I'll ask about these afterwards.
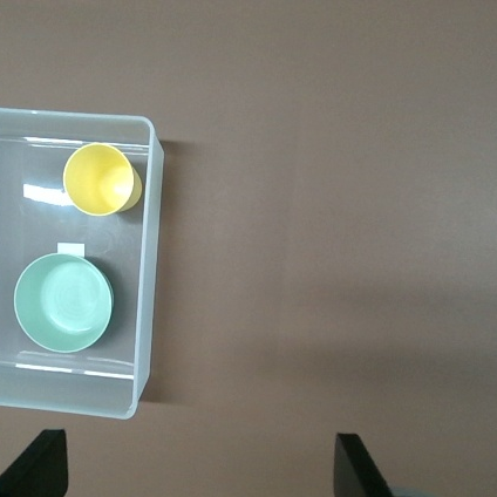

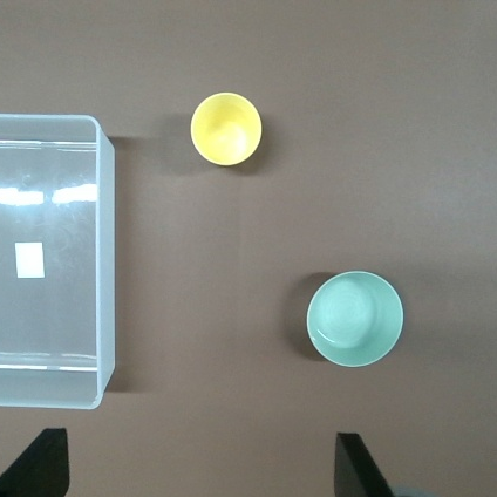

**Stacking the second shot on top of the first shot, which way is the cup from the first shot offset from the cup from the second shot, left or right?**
Left

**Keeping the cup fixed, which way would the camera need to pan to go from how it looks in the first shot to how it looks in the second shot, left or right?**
Left

